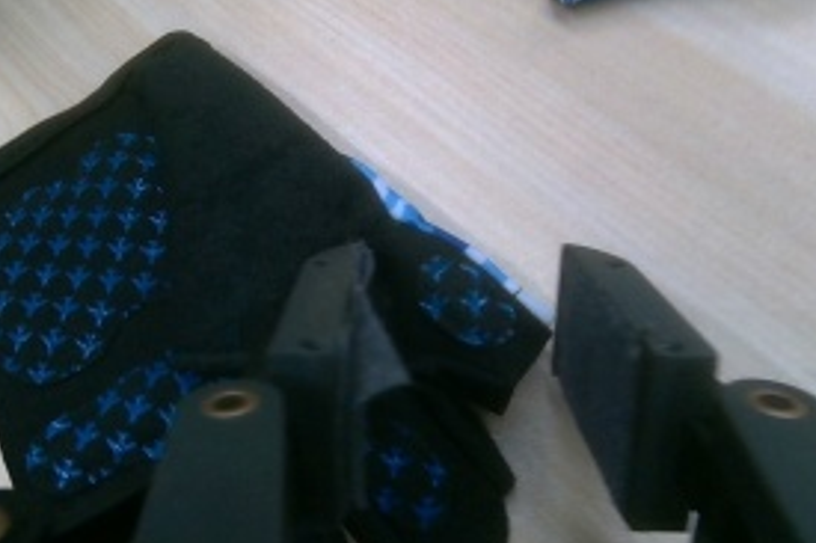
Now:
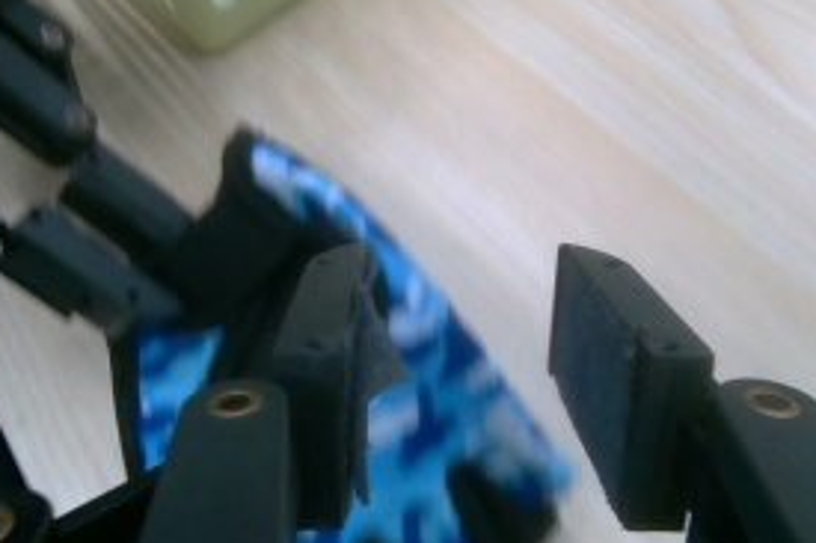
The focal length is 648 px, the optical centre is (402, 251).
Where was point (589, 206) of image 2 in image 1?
[553, 63]
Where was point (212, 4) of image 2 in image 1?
out of view
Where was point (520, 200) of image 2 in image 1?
[468, 64]
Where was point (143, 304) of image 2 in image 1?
moved
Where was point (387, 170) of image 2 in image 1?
[300, 47]
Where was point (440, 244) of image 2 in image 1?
[370, 124]
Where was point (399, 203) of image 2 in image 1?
[316, 82]
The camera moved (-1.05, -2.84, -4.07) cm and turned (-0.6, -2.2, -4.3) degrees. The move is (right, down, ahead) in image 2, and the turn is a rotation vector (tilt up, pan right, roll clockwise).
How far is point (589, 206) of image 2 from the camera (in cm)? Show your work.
Same point in image 1: (553, 63)
Lens distortion: small
With the camera's turn undone = (553, 63) rotated by (0.6, 2.2, 4.3) degrees = (594, 67)
Shift in y = 67 − 206 = -139 px
Pixels from centre = 67 − 251 = -184 px
Depth = (focal length × move down − pixels from centre × move ahead) ÷ shift = (648 × (-2.84) − (-184) × (-4.07)) ÷ (-139) = (-1840.32 − 748.88) ÷ (-139) = -2589.2 ÷ (-139) = 18.6 cm
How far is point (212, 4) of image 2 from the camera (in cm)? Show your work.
Same point in image 1: out of view, so can't triangulate
Depth by eye ≈ 21.2 cm
